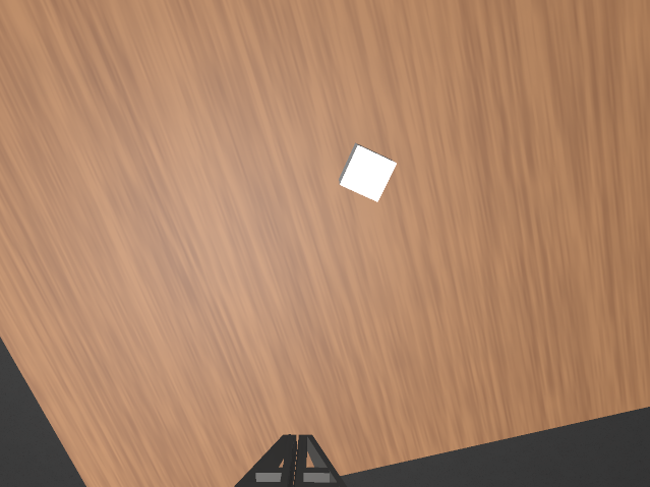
> how far away is the cube at (366, 172) from the camera in this shot
[mm] Digits only.
322
> what depth is the surface at (437, 315) at
[mm] Digits only.
393
> Distance of the surface at (308, 238) from the lens (mm)? Digits only.
373
> Measure the cube at (366, 172) to the surface at (476, 271), straight line. [mm] Digits only.
146
> how far the surface at (119, 318) from the surface at (437, 315)
[mm] Digits only.
304
